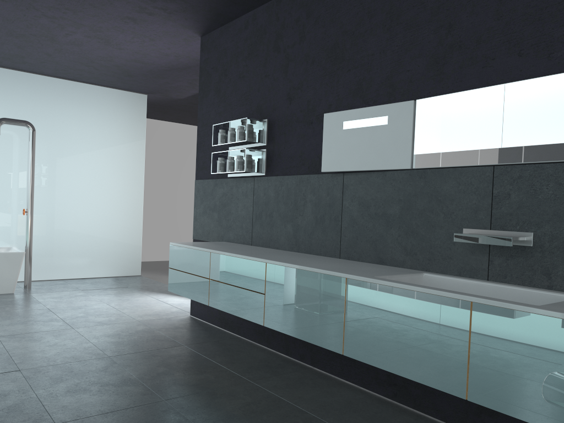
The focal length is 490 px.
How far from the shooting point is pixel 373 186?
13.5 feet

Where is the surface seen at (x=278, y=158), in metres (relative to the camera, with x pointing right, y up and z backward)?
(-0.04, 0.68, -5.19)

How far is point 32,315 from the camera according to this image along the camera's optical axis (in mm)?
6307

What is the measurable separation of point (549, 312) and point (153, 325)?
4.80 m

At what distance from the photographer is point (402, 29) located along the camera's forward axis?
3.92 m

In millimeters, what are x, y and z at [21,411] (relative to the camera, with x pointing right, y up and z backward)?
(-1846, -1341, -3464)

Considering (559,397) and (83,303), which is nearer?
(559,397)

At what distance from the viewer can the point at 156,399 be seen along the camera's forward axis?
3.77 meters

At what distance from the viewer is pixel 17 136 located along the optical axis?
8.71 m

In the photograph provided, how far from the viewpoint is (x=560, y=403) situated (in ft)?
7.36

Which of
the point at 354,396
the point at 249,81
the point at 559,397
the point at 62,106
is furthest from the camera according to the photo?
the point at 62,106

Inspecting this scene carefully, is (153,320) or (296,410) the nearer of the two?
(296,410)

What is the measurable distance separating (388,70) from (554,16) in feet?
4.26

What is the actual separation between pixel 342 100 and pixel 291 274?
5.62ft

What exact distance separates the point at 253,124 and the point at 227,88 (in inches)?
41.1

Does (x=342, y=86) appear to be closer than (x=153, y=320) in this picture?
Yes

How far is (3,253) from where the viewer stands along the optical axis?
7.61m

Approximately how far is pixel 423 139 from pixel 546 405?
80.9 inches

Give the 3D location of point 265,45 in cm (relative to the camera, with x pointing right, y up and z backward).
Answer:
(-19, 196, -542)

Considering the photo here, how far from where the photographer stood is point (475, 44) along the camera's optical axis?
3.42 metres

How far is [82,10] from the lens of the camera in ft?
19.2

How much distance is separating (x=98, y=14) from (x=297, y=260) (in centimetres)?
414

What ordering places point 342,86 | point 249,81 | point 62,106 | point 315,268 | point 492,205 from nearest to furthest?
point 492,205 < point 315,268 < point 342,86 < point 249,81 < point 62,106
